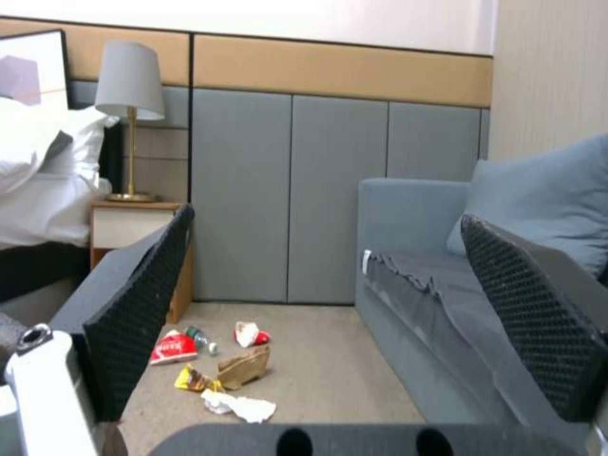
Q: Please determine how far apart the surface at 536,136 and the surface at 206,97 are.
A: 163.2 centimeters or so.
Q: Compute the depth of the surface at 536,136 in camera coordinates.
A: Looks like 141.6 centimeters.
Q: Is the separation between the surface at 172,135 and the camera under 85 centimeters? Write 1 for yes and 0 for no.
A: 0
